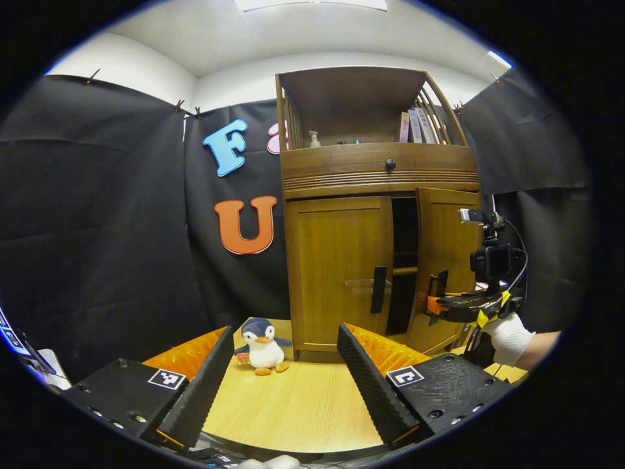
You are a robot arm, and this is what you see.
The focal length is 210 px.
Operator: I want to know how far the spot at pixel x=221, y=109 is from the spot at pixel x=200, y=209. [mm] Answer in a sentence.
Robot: Taking depth into account, the spot at pixel x=221, y=109 and the spot at pixel x=200, y=209 are 746 millimeters apart.
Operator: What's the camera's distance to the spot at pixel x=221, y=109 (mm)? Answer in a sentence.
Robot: The distance between the lens and the spot at pixel x=221, y=109 is 989 millimeters.
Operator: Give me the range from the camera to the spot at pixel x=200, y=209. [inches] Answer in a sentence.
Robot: The camera is separated from the spot at pixel x=200, y=209 by 40.2 inches.
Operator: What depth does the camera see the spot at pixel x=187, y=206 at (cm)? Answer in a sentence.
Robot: Relative to the camera, the spot at pixel x=187, y=206 sits at a depth of 102.5 centimeters.
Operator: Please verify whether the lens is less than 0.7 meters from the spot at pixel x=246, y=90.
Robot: No
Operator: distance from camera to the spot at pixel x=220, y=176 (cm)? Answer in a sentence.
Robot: The spot at pixel x=220, y=176 lies at roughly 102.7 centimeters from the camera.
